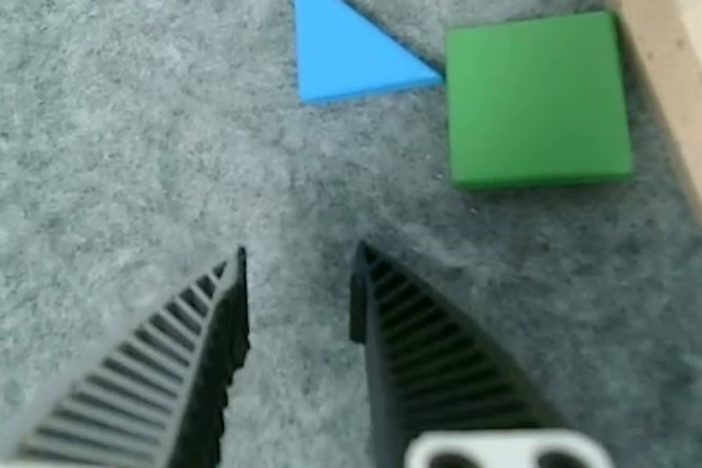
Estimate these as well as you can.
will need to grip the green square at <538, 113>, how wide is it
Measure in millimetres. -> 32 millimetres
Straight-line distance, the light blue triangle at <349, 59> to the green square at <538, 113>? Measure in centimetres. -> About 4.1 centimetres.
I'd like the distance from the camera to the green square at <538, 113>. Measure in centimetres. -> 12.6 centimetres.
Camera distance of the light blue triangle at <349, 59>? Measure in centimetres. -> About 14.2 centimetres.
